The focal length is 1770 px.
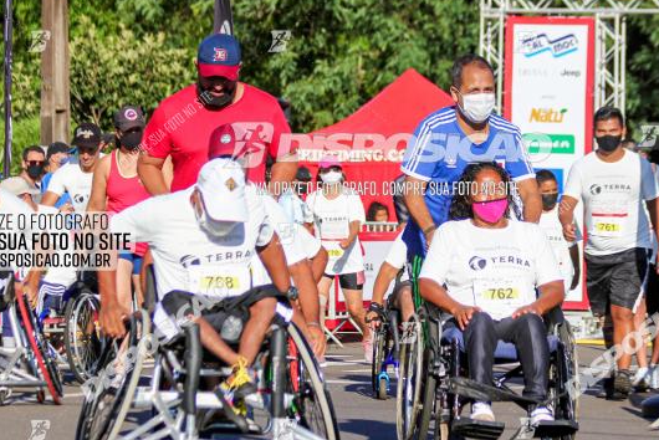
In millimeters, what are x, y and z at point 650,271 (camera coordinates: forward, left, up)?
(13364, -2441, -393)

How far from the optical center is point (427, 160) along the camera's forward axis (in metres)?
10.0

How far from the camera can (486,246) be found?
9.45 meters

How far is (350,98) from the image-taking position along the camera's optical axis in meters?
32.8

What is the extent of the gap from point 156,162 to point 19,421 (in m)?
1.97

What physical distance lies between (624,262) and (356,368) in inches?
132

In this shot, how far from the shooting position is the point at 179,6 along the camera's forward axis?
36643 millimetres

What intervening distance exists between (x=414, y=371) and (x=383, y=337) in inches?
150

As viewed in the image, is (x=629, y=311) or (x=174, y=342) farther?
(x=629, y=311)

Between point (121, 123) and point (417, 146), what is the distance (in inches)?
147

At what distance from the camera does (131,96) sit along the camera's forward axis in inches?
1667

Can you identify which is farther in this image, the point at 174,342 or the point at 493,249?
the point at 493,249

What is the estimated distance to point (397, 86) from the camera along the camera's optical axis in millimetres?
22164

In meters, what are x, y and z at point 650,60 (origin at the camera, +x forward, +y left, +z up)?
(32.43, -5.94, 2.95)

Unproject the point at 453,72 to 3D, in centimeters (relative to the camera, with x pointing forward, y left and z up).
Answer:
(1034, -73, 86)

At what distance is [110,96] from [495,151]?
33.3 metres

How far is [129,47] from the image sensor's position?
4072cm

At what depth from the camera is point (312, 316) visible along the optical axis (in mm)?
10306

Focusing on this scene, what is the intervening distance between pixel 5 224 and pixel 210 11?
876 inches

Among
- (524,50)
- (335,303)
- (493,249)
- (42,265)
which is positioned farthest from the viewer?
(524,50)

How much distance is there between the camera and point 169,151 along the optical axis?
9.80 meters

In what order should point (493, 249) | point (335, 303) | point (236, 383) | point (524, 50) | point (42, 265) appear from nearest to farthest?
point (236, 383), point (493, 249), point (42, 265), point (335, 303), point (524, 50)

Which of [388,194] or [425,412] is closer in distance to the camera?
[425,412]
